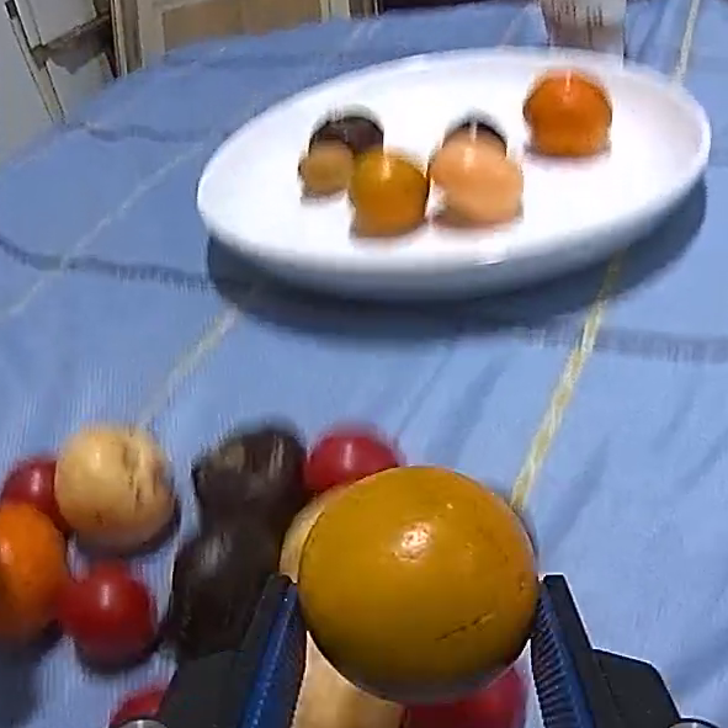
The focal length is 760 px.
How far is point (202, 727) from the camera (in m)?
0.078
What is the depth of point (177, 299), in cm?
35.5
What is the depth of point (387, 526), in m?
0.108
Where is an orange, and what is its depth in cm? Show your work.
Position in the image: (418, 585)
Endpoints: (309, 634), (527, 531)
Apparent size = √((527 - 309)² + (634 - 531)²) = 241 px
Actual size ≈ 3.6 cm
Distance from the camera = focal length × actual size / apparent size = 760 × 3.6 / 241 = 11.4 cm
